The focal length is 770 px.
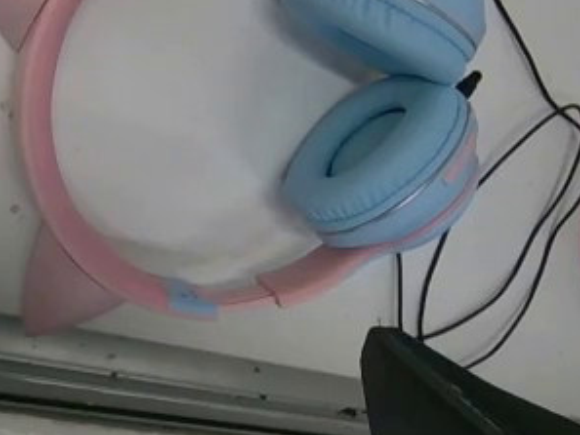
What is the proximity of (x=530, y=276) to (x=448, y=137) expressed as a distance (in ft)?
0.668

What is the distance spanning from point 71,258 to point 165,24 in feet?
0.348

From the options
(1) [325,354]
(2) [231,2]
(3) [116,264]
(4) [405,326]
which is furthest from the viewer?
(4) [405,326]

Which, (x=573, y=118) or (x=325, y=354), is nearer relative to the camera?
(x=325, y=354)

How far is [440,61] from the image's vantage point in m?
0.319

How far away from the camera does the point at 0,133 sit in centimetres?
29.3

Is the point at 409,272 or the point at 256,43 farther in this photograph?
the point at 409,272

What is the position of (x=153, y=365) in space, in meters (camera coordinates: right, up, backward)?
(-0.068, -0.073, -0.372)

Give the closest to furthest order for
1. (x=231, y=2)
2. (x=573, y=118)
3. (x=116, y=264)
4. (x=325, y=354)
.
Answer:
(x=116, y=264) < (x=231, y=2) < (x=325, y=354) < (x=573, y=118)

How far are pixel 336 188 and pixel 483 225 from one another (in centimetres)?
16.4

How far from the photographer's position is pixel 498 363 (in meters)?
0.503

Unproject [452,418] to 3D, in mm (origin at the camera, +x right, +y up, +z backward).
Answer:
(21, -26, -103)

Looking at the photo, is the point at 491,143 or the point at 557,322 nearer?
the point at 491,143

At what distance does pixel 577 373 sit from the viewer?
0.552 meters

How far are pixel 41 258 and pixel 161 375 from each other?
101mm

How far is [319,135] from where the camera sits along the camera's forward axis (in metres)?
0.368

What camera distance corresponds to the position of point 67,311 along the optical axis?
0.311 metres

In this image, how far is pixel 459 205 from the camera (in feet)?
1.108

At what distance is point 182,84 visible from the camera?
0.333m

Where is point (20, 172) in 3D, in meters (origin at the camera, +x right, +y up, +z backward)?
(-0.110, 0.018, -0.302)

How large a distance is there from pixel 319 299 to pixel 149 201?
11.5cm

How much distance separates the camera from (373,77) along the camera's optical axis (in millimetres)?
388

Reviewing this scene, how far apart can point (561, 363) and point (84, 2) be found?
400 millimetres
